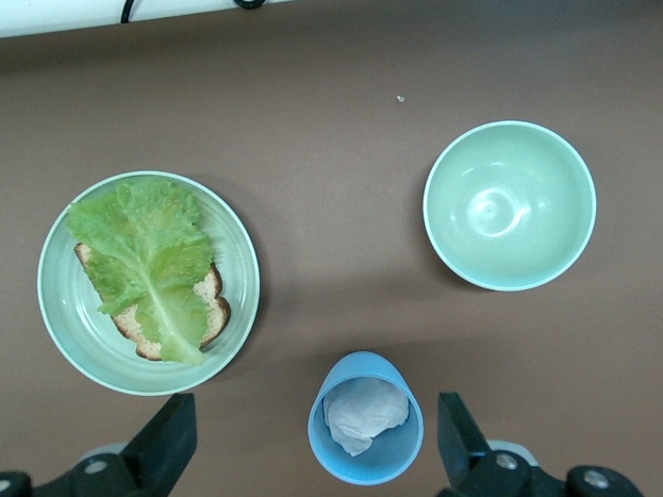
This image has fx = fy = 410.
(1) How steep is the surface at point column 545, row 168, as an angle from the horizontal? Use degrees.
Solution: 51
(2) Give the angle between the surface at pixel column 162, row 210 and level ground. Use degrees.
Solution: 15
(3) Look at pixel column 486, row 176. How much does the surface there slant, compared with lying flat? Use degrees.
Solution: 23
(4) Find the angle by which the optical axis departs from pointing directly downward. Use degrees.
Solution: 4
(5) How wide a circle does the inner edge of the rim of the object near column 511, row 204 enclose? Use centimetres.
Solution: 12.7
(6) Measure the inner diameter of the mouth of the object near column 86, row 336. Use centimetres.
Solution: 19.1
